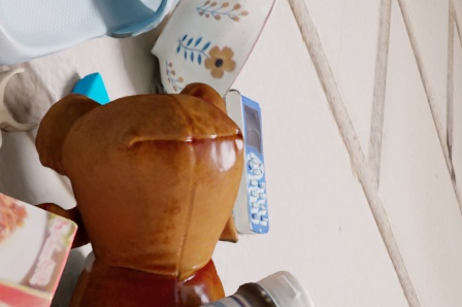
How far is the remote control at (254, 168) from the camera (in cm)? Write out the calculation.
Opposite edges: (235, 89), (246, 235)
Real size across the line of sight ~ 12.9 cm
Apparent size = sqrt((246 - 235)**2 + (235 - 89)**2) = 146 px
Focal length ~ 950 px
Distance = focal length * real size / apparent size = 950 * 12.9 / 146 = 83.9 cm
